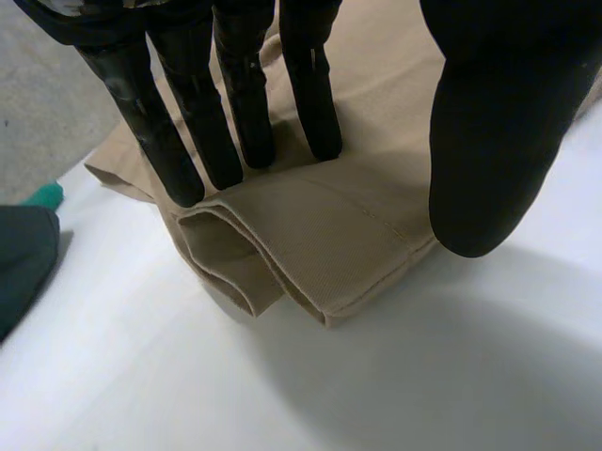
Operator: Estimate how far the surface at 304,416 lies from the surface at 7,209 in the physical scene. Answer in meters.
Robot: 0.282 m
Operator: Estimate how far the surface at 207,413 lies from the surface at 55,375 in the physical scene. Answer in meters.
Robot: 0.113 m
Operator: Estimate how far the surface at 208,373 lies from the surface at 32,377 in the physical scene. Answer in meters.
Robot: 0.126 m
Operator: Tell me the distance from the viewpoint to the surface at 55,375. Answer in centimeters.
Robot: 19.0 cm
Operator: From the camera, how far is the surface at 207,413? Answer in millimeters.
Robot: 129 mm
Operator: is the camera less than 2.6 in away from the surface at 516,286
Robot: no
